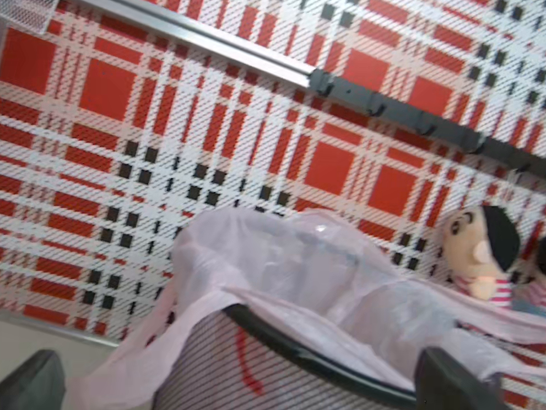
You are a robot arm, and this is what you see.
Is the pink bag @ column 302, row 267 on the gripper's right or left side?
right
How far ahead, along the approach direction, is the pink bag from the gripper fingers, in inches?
9.5 in
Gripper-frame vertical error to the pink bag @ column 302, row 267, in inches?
7.4 in down
